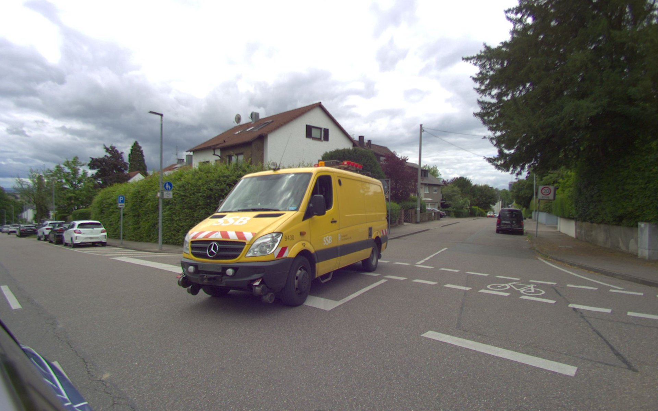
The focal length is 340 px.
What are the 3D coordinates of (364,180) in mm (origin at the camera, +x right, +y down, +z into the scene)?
(962, -560, 8166)

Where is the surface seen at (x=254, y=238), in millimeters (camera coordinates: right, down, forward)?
(-1013, 483, 4967)

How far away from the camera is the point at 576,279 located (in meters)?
8.11

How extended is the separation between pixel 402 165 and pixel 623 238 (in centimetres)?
1998

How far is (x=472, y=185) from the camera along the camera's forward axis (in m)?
71.4

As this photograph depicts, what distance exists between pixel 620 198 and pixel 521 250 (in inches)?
160

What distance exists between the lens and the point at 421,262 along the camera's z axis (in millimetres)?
10781

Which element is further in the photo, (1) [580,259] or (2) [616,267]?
(1) [580,259]

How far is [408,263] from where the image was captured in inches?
415

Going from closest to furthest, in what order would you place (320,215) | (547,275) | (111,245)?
1. (320,215)
2. (547,275)
3. (111,245)

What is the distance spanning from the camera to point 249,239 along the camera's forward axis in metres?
5.01

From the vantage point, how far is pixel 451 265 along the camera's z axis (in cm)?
1001

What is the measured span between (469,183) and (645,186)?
205 ft

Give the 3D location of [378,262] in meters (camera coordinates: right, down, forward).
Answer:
(1.42, 1.48, 8.90)

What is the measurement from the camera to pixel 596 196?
15472 millimetres

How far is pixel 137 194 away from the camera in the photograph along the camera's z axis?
72.9 ft

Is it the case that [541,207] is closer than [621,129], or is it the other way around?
[621,129]

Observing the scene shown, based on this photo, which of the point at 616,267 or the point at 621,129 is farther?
the point at 621,129

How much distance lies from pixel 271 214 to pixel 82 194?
178ft

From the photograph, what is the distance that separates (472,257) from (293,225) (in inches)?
352

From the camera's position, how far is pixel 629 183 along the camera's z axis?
40.4 ft

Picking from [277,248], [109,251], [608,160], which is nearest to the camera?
[277,248]

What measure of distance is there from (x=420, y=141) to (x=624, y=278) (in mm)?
24978
